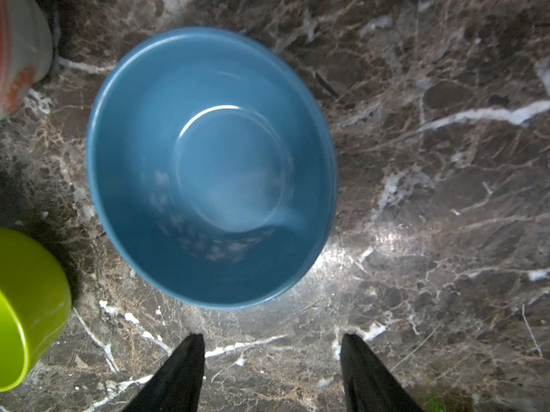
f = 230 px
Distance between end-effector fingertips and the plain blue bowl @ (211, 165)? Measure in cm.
Around 9.7 cm to the plain blue bowl @ (211, 165).

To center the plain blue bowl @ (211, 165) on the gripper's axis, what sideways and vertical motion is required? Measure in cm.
In the tool frame, pointing the fingers straight at the plain blue bowl @ (211, 165) calls for a shift of 3.6 cm left and 4.8 cm up.

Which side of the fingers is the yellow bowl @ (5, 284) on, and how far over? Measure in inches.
6.2 in left or so.

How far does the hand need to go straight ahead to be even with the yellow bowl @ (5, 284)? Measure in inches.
1.6 in.

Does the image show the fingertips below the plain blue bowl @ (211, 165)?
Yes.

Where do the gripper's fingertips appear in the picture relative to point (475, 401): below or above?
In the picture, the gripper's fingertips are above point (475, 401).

